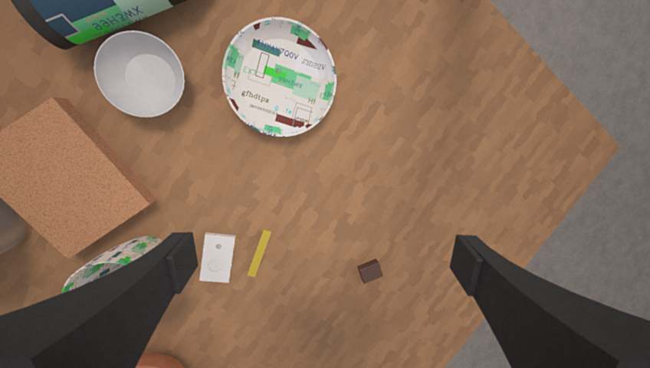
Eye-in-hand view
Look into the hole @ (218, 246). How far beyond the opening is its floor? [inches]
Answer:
0.2
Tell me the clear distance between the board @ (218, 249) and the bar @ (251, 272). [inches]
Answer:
1.0
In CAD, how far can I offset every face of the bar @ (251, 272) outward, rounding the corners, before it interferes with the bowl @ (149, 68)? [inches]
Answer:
8.1
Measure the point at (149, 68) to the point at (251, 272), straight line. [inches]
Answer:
12.4
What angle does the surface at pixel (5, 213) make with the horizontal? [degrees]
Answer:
89
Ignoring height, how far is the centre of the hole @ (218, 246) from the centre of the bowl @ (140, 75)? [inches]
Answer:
9.6
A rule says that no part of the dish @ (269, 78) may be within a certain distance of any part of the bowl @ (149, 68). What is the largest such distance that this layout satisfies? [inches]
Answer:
1.7
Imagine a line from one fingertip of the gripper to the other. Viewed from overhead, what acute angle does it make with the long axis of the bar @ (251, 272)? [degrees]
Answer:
70
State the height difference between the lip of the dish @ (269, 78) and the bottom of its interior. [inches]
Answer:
0.9
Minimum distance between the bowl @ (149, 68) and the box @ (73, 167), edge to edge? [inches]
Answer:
2.1
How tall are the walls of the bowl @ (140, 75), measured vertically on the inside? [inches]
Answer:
1.2
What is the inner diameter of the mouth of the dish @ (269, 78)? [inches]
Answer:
5.6
